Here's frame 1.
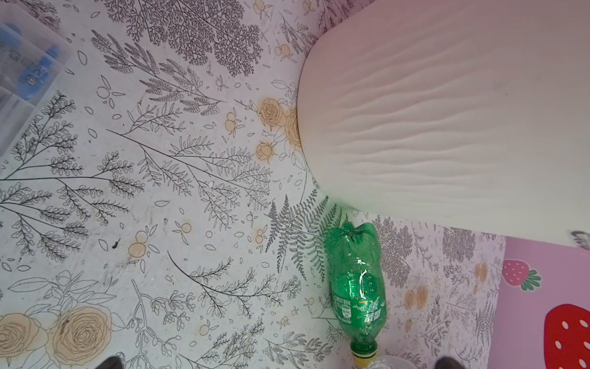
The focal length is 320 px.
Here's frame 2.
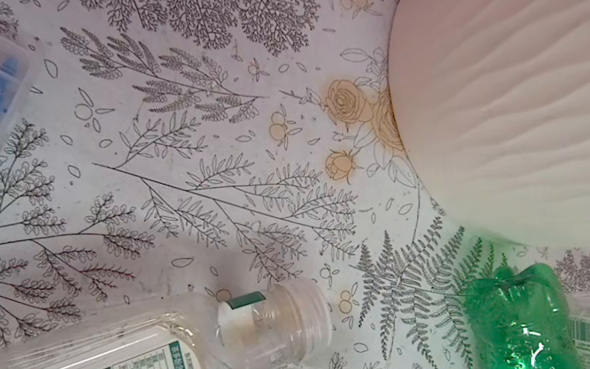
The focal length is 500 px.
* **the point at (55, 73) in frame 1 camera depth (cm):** 19.9
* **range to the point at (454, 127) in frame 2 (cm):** 28.7
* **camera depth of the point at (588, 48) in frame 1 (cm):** 16.6
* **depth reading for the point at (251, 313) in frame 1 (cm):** 31.6
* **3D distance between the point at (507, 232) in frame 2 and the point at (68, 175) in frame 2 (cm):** 26.4
